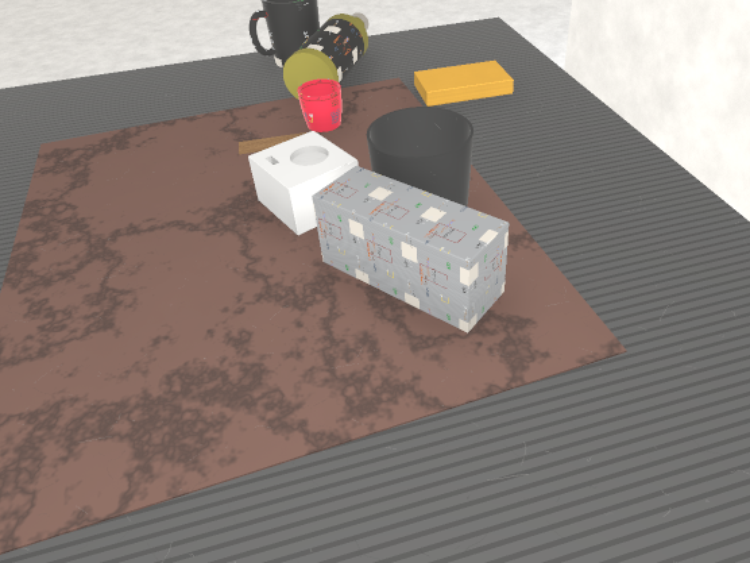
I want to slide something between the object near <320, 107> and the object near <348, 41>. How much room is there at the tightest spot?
22 mm
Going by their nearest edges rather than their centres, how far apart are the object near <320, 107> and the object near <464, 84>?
106 mm
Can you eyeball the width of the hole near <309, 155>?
36 mm
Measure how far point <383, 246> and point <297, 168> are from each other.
143 mm
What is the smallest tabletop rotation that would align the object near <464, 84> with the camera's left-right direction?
11 deg
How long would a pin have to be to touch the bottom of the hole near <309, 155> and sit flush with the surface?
7 mm
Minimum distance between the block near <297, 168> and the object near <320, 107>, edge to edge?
86 mm
